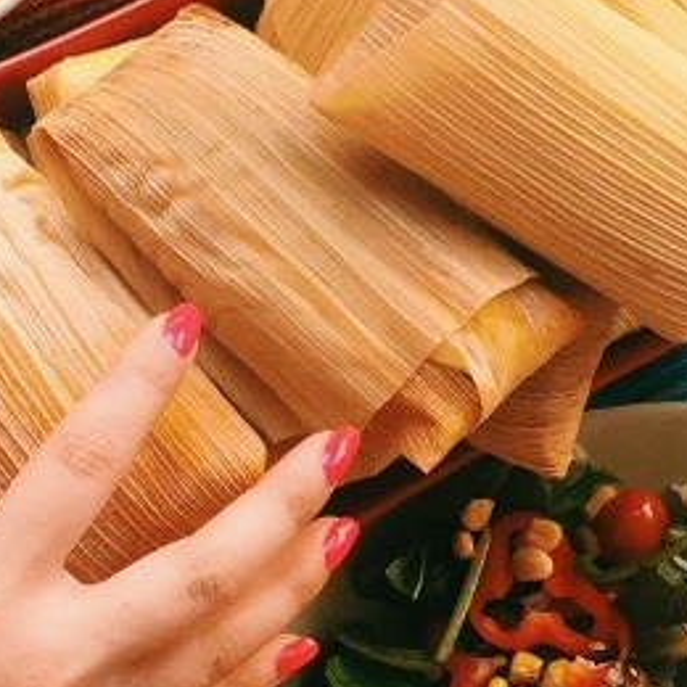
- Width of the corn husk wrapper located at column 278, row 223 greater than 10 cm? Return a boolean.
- false
